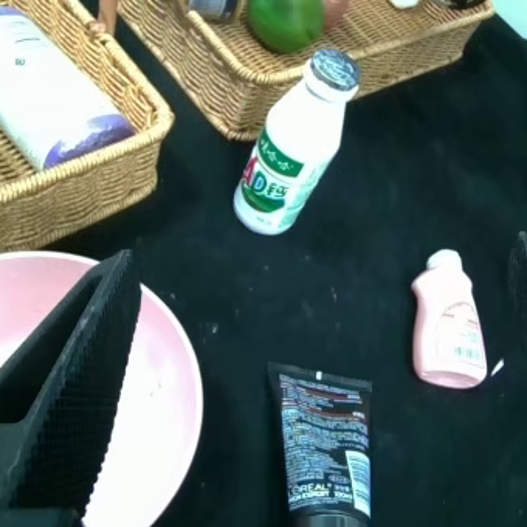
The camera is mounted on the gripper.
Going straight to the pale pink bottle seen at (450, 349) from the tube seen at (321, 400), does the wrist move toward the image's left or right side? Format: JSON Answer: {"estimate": "right"}
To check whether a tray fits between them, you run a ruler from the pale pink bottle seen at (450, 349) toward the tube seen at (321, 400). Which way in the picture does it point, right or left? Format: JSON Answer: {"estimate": "left"}
